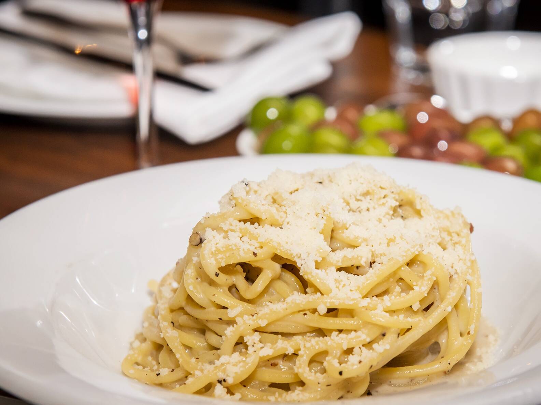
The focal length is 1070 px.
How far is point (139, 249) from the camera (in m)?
0.40
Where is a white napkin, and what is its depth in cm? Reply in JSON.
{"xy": [174, 101], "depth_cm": 59.8}
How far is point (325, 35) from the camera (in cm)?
68.3
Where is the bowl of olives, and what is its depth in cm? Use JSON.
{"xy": [449, 142], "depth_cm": 50.3}
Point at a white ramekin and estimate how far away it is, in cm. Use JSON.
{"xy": [510, 71], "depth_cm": 69.2}
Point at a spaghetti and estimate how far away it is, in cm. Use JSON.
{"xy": [313, 293], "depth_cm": 36.3}
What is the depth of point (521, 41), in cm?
69.4
